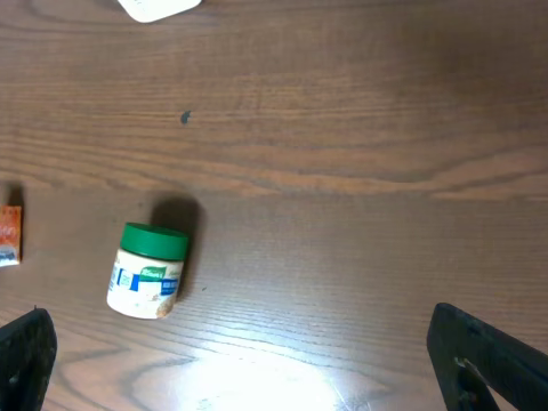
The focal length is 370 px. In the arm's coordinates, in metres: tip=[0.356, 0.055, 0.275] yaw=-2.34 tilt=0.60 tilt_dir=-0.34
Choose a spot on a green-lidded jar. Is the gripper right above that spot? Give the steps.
Green-lidded jar: pixel (153, 246)
Where the gripper would land: (315, 269)
Gap right in the image ~ -0.145 m
Gap up in the image ~ 0.022 m
Image right, in the arm's axes = (cos(yaw), sin(yaw)) = (cos(-2.34), sin(-2.34)) = (-0.696, -0.718)
Image up, in the arm's axes = (-sin(yaw), cos(yaw)) = (0.718, -0.696)
Move = gap right * image right + gap up * image up = -0.145 * (-0.696, -0.718) + 0.022 * (0.718, -0.696) = (0.117, 0.089) m
Target = tip + move = (0.356, 0.055) + (0.117, 0.089) = (0.473, 0.144) m
Length of the move = sqrt(0.117**2 + 0.089**2) = 0.147 m
Lined up (within 0.02 m)? 0.147 >= 0.02, so no
